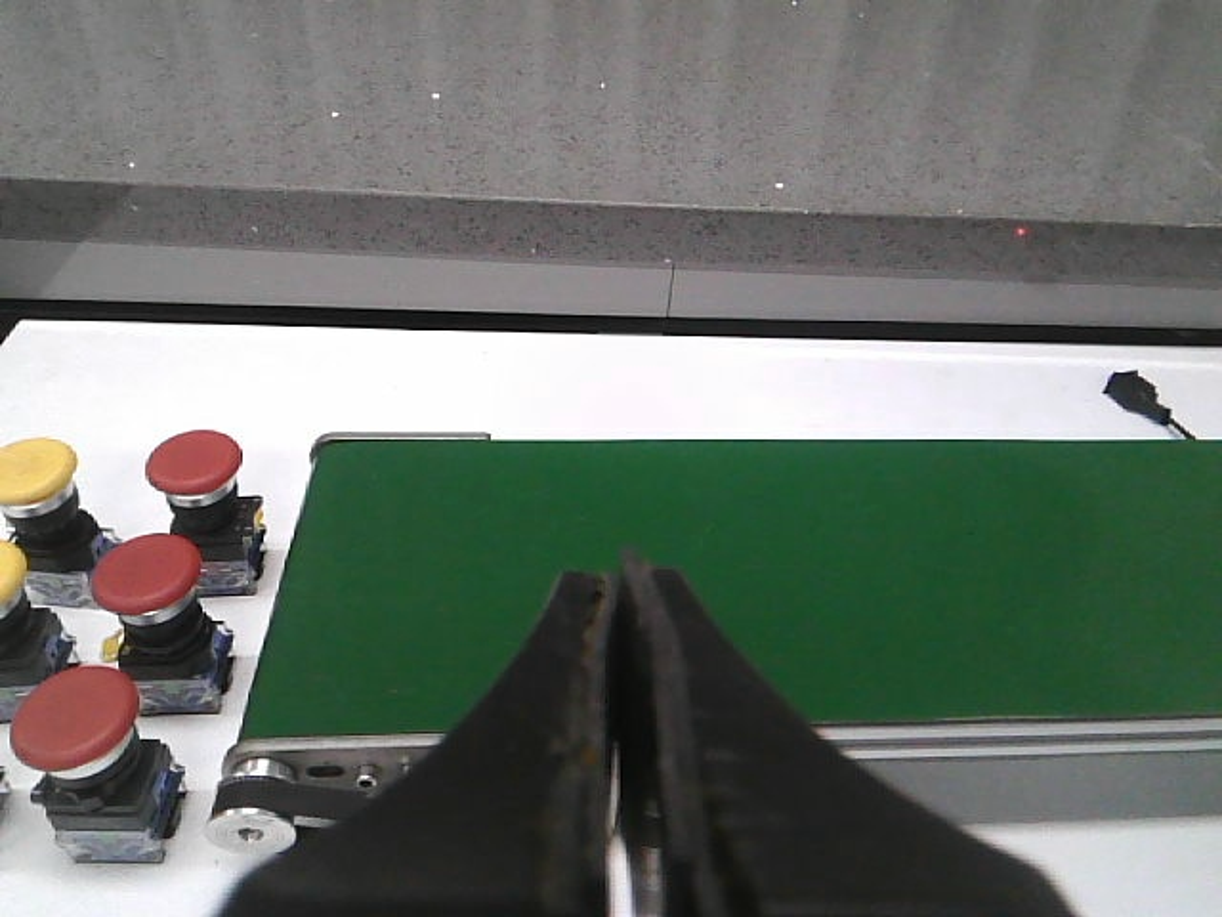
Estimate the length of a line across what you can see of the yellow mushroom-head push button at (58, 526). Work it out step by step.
True size: about 8.0 cm
Edge pixels: (29, 439), (85, 604)
Apparent size = sqrt((85 - 29)^2 + (604 - 439)^2) = 174 px
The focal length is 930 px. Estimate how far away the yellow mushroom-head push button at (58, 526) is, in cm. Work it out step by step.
Distance = focal length * true size / apparent size = 930 * 8.0 / 174 = 42.8 cm
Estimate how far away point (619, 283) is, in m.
0.607
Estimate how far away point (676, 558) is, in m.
0.384
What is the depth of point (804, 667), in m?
0.346
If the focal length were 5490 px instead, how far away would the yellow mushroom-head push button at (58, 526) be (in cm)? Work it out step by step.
Distance = focal length * true size / apparent size = 5490 * 8.0 / 174 = 252.4 cm
